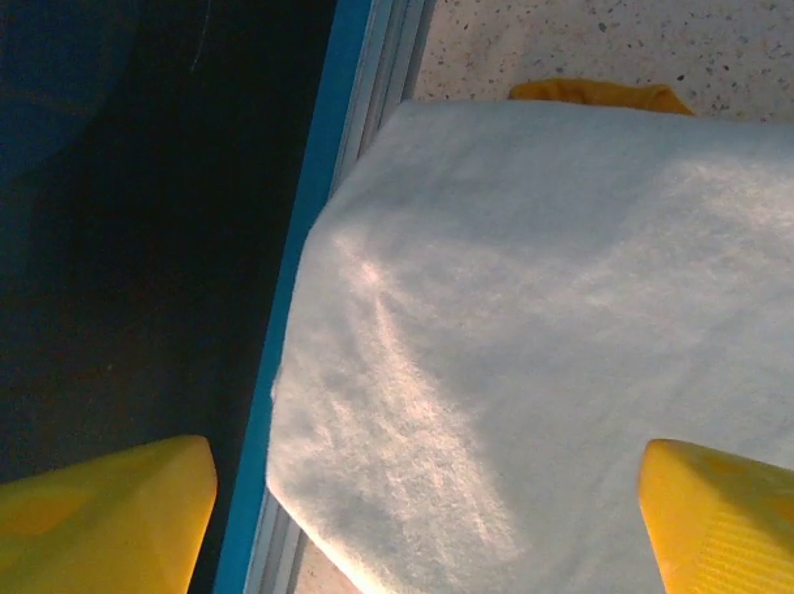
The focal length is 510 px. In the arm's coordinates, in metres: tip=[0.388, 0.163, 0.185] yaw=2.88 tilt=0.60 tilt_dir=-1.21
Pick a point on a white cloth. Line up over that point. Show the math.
White cloth: at (543, 288)
Spot straight below the gripper: (521, 382)
Gap right in the picture ~ 0.007 m
Gap up in the picture ~ 0.033 m
Picture right, in the arm's axes = (cos(yaw), sin(yaw)) = (cos(2.88), sin(2.88)) = (-0.966, 0.259)
Picture up, in the arm's axes = (-sin(yaw), cos(yaw)) = (-0.259, -0.966)
Move = gap right * picture right + gap up * picture up = 0.007 * (-0.966, 0.259) + 0.033 * (-0.259, -0.966) = (-0.015, -0.030) m
Target = tip + move = (0.388, 0.163) + (-0.015, -0.030) = (0.373, 0.133) m
Distance to move = sqrt((-0.015)**2 + (-0.030)**2) = 0.034 m
Lined up to begin with (within 0.02 m)? 0.034 >= 0.02, so no
